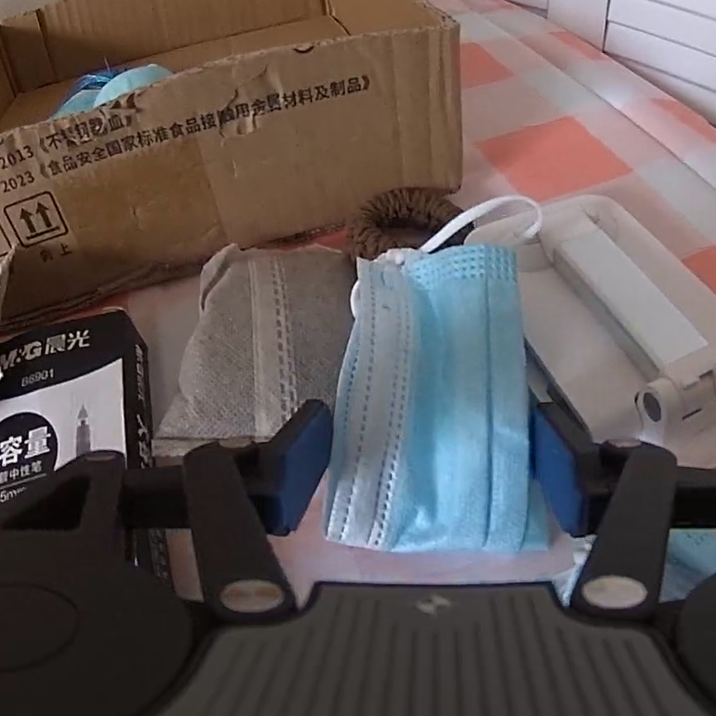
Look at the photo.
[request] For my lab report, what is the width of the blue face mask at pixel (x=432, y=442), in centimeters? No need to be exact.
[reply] 5
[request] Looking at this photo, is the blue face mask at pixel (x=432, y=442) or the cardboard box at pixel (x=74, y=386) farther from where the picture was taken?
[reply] cardboard box
